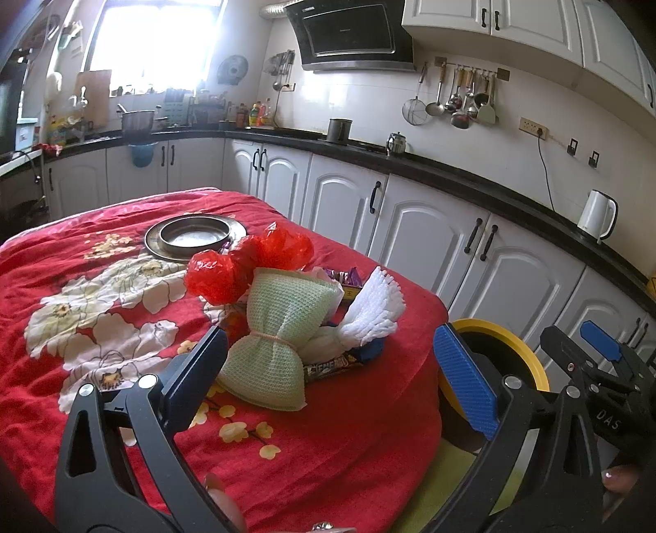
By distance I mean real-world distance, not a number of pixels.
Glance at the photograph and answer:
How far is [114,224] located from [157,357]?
38.0 cm

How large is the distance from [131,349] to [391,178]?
898 millimetres

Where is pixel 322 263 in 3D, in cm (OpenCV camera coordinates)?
(-0.8, 0.5, 43.4)

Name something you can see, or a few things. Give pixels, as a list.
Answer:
- red tablecloth (103,287)

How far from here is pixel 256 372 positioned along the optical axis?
0.192 metres

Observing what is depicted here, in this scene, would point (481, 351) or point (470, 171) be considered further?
point (470, 171)

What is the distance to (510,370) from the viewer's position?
1.330 feet

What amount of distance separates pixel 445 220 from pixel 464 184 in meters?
0.144

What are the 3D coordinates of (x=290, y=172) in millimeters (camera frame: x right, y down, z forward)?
(-187, -438, 1192)

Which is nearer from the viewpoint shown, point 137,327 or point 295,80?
point 137,327

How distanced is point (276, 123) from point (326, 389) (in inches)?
85.89

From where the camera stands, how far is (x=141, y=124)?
1.037 m

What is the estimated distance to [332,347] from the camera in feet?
0.746

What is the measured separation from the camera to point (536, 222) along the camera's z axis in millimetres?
559

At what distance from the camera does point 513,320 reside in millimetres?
688

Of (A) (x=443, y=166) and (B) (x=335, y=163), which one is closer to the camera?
(B) (x=335, y=163)

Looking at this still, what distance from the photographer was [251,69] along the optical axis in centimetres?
173.5

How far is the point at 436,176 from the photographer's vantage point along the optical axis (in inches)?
29.39
